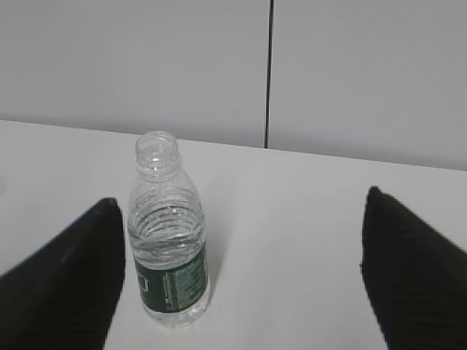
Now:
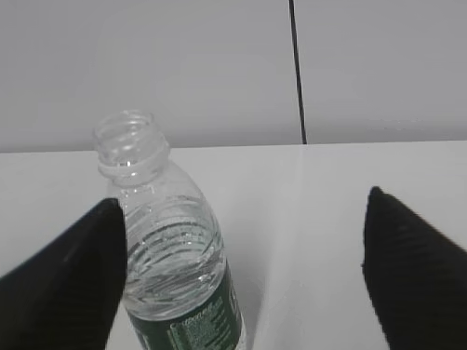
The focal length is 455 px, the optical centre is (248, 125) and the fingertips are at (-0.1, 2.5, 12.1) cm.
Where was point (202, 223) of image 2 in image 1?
[193, 209]
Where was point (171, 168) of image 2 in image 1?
[181, 171]
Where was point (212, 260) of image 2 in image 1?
[198, 234]
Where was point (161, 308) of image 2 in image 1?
[159, 261]
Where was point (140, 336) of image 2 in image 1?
[142, 279]
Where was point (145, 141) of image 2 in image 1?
[168, 156]
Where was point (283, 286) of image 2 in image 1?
[242, 256]
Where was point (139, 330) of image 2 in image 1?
[141, 274]
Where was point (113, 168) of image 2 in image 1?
[145, 169]
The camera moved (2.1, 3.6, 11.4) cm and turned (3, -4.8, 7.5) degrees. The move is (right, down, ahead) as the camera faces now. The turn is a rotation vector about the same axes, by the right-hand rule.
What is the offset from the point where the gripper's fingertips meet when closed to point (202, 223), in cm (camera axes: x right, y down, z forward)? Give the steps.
Match in image 1: (193, 209)
Lens distortion: small
Without the rotation = (193, 209) rotated by (-3, 4.8, -7.5) degrees = (244, 237)
Parallax in x = 244 - 202 = 42 px
Pixels from centre = 244 - 248 = -4 px
Depth = (focal length * move right - pixels from centre * move ahead) / parallax = (455 * 2.1 - (-4) * 11.4) / 42 = (955.5 - (-45.6)) / 42 = 1001.1 / 42 = 23.8 cm
Right of the camera = (x - centre x) * depth / focal length = (202 - 248) * 23.8 / 455 = -2.4 cm
Down from the camera = (y - centre y) * depth / focal length = (223 - 125) * 23.8 / 455 = 5.1 cm
Offset = (right, down, depth) - fingertips = (-2.4, 5.1, 23.8) - (-0.1, 2.5, 12.1) = (-2.3, 2.6, 11.7) cm
Would the fingertips close on that exact spot? no
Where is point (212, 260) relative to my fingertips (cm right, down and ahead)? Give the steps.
Match in image 1: (198, 234)
Lens distortion: small
Without the rotation = (198, 234) rotated by (-3, 4.8, -7.5) degrees = (252, 262)
Parallax in x = 252 - 212 = 40 px
Pixels from centre = 252 - 248 = 4 px
Depth = (focal length * move right - pixels from centre * move ahead) / parallax = (455 * 2.1 - 4 * 11.4) / 40 = (955.5 - 45.6) / 40 = 909.9 / 40 = 22.7 cm
Right of the camera = (x - centre x) * depth / focal length = (212 - 248) * 22.7 / 455 = -1.8 cm
Down from the camera = (y - centre y) * depth / focal length = (260 - 125) * 22.7 / 455 = 6.7 cm
Offset = (right, down, depth) - fingertips = (-1.8, 6.7, 22.7) - (-0.1, 2.5, 12.1) = (-1.7, 4.2, 10.6) cm
Would the fingertips close on that exact spot? no
